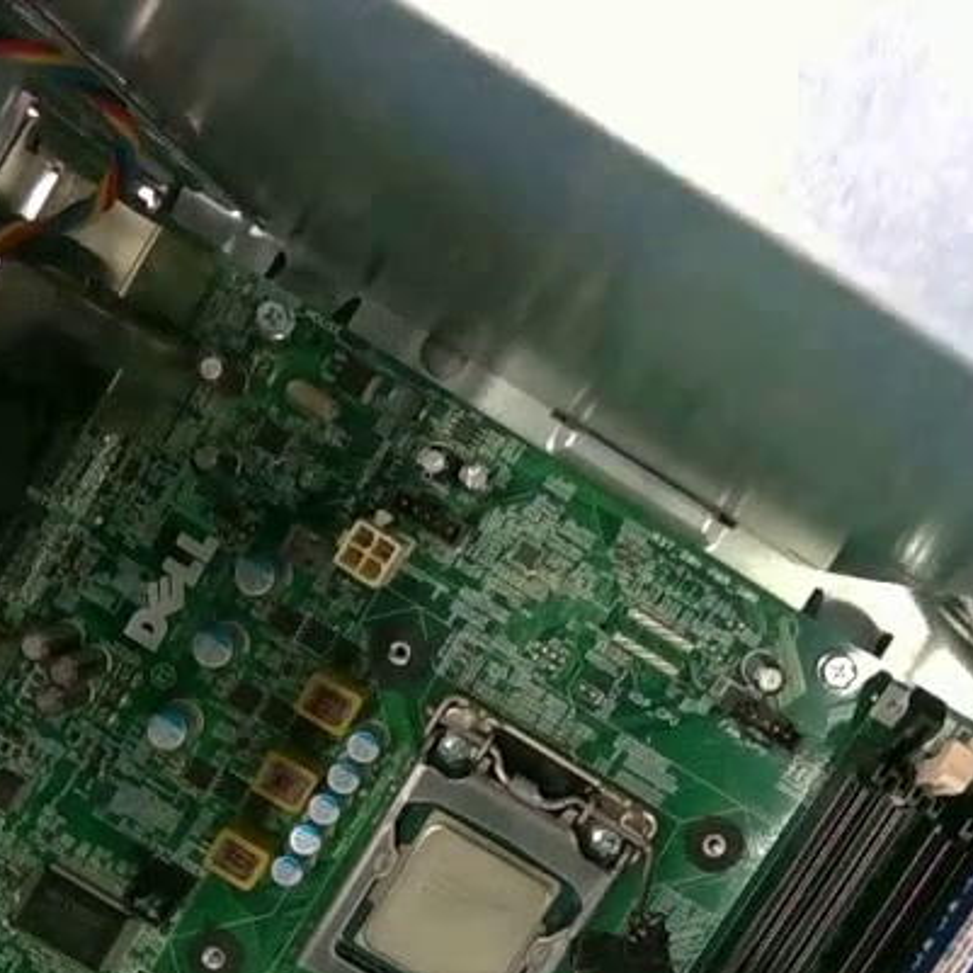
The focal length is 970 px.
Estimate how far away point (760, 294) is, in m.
0.06
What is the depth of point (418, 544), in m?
0.19
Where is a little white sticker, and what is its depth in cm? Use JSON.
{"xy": [971, 940], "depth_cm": 17.9}
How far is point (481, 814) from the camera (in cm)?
19.5
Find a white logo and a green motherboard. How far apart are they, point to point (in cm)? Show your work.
White logo: pixel (168, 593), depth ≈ 19.5 cm
Green motherboard: pixel (251, 593), depth ≈ 18.8 cm
Difference across the image ≈ 1.9 cm
Depth difference = 19.5 − 18.8 = 0.7 cm
Straight-line distance = √(difference across the image² + depth difference²) = √(1.9² + 0.7²) = 2.0 cm
